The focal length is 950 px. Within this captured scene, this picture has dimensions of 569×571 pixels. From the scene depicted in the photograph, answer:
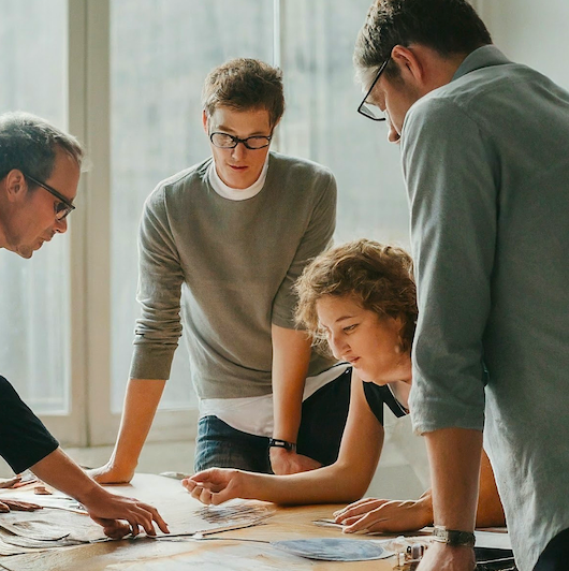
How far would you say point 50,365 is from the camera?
3630 mm

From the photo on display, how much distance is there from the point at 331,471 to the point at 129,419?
645mm

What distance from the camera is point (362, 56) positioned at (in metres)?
1.42

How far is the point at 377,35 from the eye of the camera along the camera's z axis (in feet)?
4.55

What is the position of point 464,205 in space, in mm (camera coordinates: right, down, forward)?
(223, -99, 1170)

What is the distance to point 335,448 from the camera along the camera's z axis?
247cm

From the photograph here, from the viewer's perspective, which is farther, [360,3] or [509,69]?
[360,3]

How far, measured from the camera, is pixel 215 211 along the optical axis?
8.40ft

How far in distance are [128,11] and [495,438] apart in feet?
9.66

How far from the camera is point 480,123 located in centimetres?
118

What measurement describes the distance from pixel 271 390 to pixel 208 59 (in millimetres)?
1798

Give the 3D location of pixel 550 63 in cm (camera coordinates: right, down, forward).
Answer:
(109, -91, 386)

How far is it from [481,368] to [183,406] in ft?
9.15

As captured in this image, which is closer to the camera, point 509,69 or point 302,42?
point 509,69

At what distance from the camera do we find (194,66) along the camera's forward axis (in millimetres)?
3861

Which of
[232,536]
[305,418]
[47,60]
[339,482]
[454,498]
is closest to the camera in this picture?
[454,498]

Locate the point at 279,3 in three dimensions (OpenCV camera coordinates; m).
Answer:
(-0.02, -1.19, 4.00)

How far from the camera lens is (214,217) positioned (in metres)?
2.56

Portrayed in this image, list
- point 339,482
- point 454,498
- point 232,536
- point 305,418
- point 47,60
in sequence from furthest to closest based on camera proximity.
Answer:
point 47,60 → point 305,418 → point 339,482 → point 232,536 → point 454,498

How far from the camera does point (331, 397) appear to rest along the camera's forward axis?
2495 mm

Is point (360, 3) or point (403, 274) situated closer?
point (403, 274)

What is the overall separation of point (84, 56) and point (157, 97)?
32cm

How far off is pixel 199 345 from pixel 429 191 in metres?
1.54
